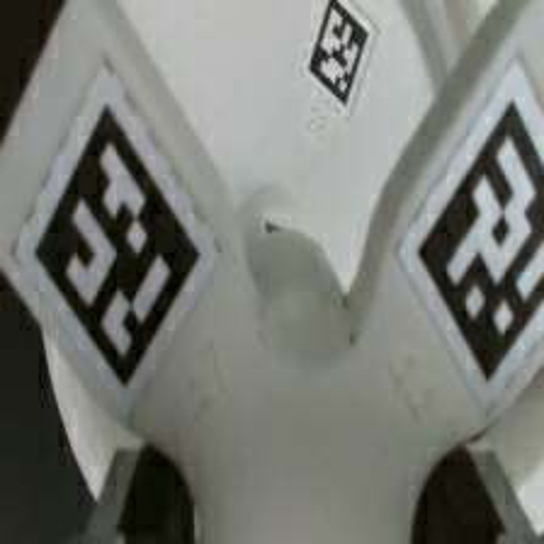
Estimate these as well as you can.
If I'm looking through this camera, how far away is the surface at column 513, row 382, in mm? 67
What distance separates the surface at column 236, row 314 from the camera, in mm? 66
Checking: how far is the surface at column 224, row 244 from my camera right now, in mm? 63
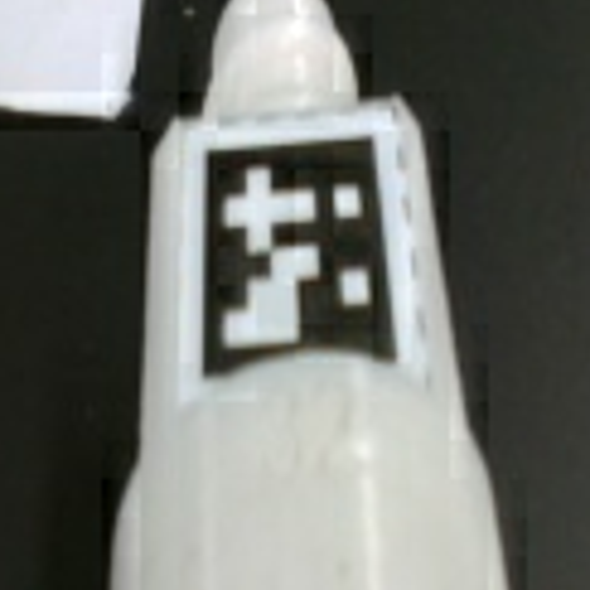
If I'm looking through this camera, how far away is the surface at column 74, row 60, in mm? 135
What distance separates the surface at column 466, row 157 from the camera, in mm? 131
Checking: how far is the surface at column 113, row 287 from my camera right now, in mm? 121
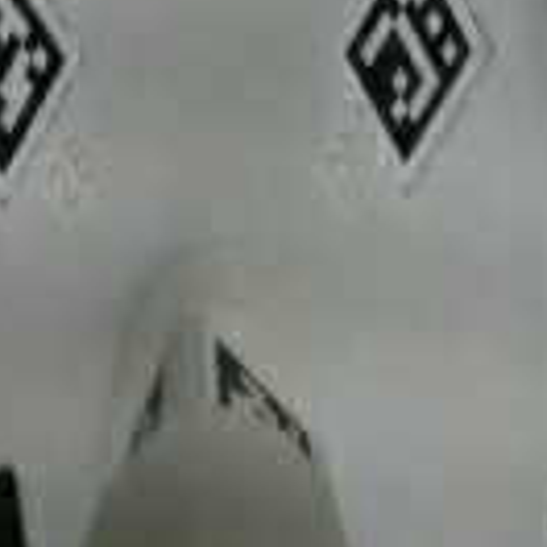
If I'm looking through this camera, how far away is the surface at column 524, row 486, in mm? 163
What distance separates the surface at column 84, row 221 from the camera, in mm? 143
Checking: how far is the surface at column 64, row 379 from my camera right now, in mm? 148
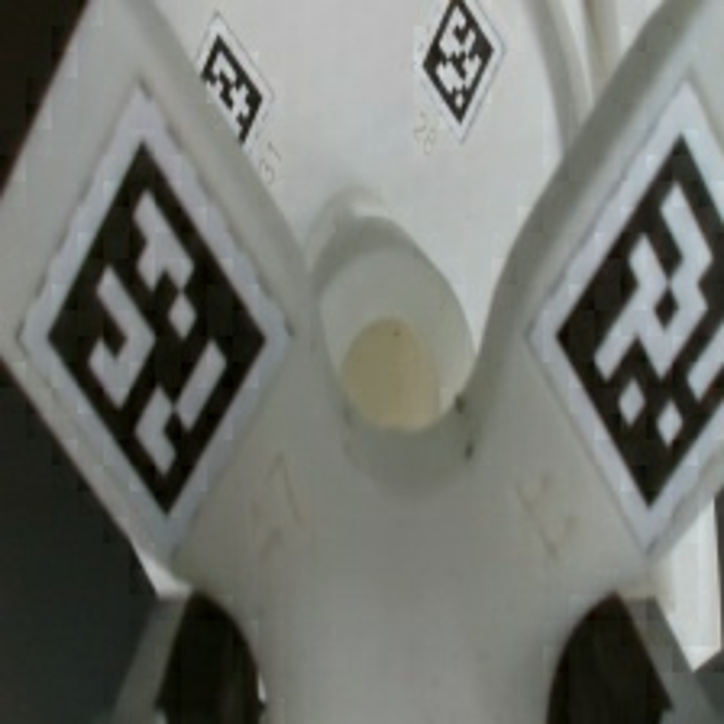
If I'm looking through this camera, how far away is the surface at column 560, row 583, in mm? 69
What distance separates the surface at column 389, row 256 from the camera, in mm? 115
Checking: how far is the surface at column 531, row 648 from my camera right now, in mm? 72
